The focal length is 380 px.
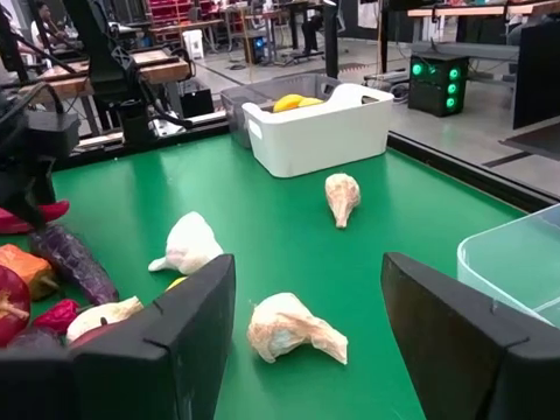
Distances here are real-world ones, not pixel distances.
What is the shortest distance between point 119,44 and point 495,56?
319.6 cm

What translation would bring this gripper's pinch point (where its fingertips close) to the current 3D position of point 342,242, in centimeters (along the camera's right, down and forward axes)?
(5.5, 1.4, 27.3)

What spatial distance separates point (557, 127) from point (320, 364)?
3.30 metres

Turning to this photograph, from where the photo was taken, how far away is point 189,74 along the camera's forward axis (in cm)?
205.6

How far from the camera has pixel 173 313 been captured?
0.231ft

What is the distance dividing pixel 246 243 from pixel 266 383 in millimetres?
170

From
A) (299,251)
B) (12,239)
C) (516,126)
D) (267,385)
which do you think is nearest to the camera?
(267,385)

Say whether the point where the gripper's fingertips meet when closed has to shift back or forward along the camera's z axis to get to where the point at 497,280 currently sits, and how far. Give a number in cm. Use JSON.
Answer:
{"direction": "forward", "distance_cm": 14.1}

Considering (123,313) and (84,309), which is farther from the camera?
(84,309)

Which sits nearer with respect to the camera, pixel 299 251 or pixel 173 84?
pixel 299 251

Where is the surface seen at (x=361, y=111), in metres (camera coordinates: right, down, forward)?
(0.109, -0.134, 0.517)

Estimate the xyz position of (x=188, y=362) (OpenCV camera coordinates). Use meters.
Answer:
(-0.016, 0.027, 0.067)

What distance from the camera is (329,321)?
29.1 cm

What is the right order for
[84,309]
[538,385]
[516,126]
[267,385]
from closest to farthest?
1. [538,385]
2. [267,385]
3. [84,309]
4. [516,126]

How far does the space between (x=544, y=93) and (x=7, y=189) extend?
3.42m

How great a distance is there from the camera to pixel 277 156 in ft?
1.69

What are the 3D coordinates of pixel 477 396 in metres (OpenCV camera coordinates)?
(0.034, 0.032, 0.065)

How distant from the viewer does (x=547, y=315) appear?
0.905 feet

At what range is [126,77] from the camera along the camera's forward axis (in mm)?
619

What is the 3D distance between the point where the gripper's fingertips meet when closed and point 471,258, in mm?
161

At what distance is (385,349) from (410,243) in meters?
0.14

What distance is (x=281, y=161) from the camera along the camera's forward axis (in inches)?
20.31

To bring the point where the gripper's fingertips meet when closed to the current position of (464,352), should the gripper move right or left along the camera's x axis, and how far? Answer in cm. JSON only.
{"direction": "right", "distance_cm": 2.6}

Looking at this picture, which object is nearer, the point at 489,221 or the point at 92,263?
the point at 92,263

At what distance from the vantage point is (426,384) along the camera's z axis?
83 millimetres

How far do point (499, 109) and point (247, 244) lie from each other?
11.758 ft

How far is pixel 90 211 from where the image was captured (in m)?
0.50
